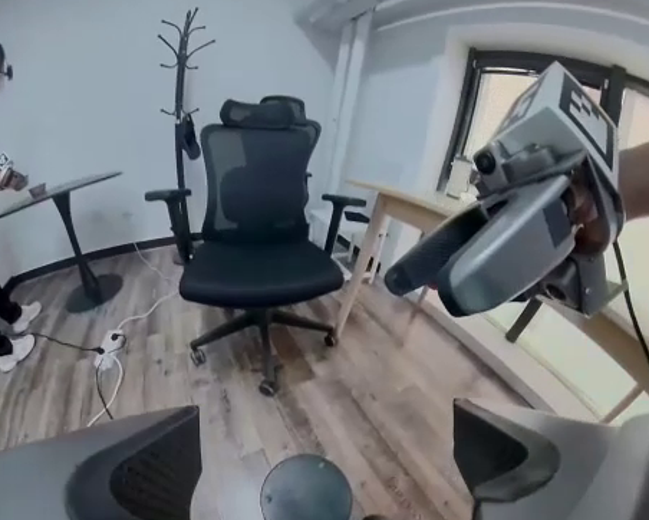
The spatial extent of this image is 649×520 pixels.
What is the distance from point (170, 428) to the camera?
61 mm

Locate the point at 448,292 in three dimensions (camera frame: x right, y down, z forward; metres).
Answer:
(0.048, 0.011, 0.077)

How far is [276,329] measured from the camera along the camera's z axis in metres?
1.057

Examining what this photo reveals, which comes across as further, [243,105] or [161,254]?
[161,254]

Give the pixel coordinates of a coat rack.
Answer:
(184, 40)

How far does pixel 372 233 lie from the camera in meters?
0.759

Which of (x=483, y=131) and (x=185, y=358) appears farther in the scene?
(x=483, y=131)

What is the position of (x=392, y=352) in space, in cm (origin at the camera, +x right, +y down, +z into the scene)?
(35.1, 46.7, 100.5)

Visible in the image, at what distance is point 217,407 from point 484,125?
2076 mm

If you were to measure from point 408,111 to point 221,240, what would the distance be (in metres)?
1.370

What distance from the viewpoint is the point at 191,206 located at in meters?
1.599

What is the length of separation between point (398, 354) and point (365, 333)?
0.684 feet

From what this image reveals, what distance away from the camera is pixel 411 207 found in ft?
1.907

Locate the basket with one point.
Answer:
(306, 497)

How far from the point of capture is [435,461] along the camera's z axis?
50.9cm

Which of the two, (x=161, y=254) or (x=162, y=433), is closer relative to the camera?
(x=162, y=433)

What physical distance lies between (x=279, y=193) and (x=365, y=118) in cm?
114.7

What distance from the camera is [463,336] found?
3.656 feet

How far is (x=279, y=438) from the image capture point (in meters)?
0.565
